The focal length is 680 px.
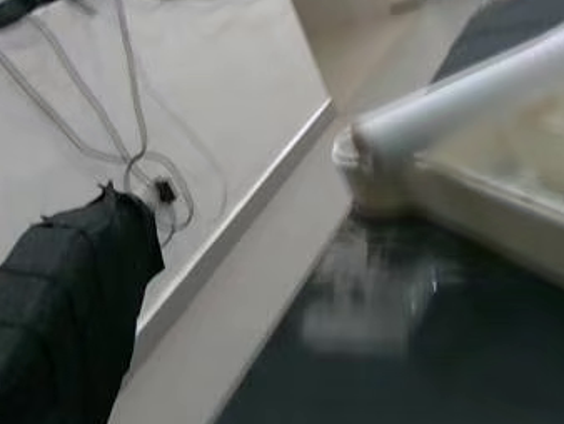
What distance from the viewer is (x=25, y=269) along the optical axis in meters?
0.080

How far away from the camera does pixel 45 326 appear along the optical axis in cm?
7.4

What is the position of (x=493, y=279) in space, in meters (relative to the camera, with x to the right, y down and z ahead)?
(0.085, 0.027, 0.272)

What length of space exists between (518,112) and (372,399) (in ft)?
0.444

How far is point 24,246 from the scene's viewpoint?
0.086 m

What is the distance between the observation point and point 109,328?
0.300 ft

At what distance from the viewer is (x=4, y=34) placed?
1.412m

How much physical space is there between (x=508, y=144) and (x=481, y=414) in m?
0.126

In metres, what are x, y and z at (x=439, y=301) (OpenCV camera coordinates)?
(0.064, 0.036, 0.275)

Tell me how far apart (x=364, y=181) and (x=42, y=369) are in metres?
0.261

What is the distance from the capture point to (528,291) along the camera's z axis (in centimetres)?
25.8

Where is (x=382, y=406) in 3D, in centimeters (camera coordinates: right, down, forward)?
(3.5, 6.6, 23.9)

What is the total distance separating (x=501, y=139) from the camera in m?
0.292

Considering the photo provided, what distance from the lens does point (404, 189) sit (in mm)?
319

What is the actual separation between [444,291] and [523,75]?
0.098 m

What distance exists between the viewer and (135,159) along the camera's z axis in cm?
167.6

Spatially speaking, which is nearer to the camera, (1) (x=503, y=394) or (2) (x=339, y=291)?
(1) (x=503, y=394)

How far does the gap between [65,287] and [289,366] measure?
208mm
